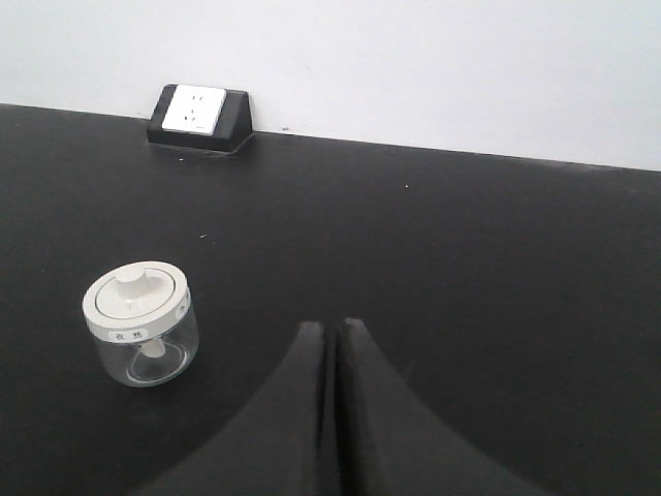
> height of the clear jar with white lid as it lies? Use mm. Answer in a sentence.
Its top is 103mm up.
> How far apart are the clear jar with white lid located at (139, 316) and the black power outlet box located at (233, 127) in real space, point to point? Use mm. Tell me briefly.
Estimated: 482mm.
